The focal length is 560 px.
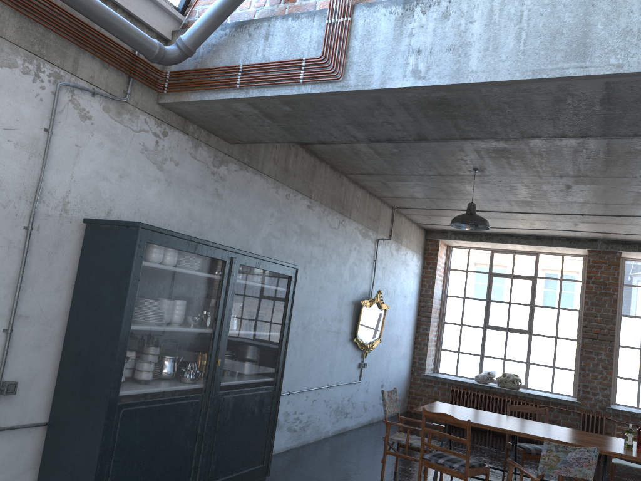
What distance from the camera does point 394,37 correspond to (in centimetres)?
387

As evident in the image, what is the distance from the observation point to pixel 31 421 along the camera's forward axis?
12.9 feet

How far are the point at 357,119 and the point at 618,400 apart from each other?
9206 millimetres

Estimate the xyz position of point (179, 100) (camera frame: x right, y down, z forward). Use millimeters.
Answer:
(-1192, -1182, 4689)

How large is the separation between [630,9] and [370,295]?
673 centimetres

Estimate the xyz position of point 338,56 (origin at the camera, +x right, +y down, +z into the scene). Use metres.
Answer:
(0.13, -1.34, 4.05)

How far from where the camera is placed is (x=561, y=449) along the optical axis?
15.9 feet

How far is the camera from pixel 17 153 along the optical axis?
12.2 feet

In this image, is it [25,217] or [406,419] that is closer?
[25,217]

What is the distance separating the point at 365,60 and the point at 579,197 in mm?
5102

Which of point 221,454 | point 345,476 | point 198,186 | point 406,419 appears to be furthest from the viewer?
point 406,419

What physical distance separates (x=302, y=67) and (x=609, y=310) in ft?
28.6

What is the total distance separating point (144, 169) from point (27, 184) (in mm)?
1082

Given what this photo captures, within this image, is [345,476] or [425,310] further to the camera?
[425,310]

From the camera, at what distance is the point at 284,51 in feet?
14.0

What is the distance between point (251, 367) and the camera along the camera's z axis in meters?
5.37

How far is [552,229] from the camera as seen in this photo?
33.6 ft

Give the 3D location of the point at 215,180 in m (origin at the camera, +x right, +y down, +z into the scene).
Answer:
(-1.06, -0.61, 5.57)

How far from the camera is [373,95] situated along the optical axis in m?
3.99

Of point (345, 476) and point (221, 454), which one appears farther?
point (345, 476)

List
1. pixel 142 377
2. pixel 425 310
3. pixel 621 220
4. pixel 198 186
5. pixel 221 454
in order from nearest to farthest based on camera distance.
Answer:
pixel 142 377, pixel 221 454, pixel 198 186, pixel 621 220, pixel 425 310

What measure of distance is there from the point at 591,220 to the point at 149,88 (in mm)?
7401

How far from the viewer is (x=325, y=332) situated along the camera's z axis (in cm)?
802
